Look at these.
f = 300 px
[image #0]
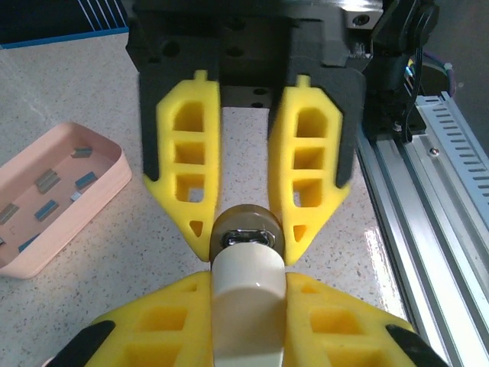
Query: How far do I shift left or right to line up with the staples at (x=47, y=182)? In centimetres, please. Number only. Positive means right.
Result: -26.5
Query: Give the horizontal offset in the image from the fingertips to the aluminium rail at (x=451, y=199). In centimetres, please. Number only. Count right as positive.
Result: 21.1
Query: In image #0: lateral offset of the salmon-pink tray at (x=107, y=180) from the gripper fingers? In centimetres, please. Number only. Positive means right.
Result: -16.2
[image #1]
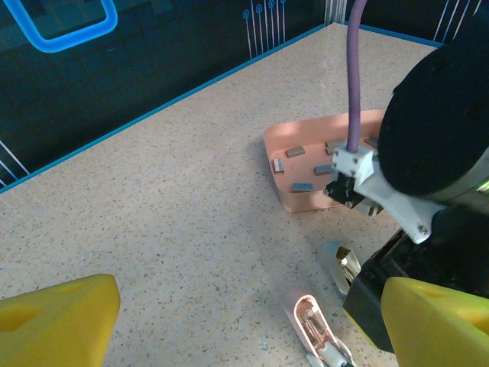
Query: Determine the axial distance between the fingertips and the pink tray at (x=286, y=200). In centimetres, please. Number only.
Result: 23.0
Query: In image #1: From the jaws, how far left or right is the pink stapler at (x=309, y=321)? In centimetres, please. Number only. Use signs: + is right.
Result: 4.9
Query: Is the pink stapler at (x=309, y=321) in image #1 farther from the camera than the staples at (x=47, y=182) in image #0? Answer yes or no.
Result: No
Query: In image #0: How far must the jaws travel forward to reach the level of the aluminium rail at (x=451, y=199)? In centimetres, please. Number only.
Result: 20.3
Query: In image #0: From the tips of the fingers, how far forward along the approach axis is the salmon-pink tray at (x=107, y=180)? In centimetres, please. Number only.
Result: 23.3
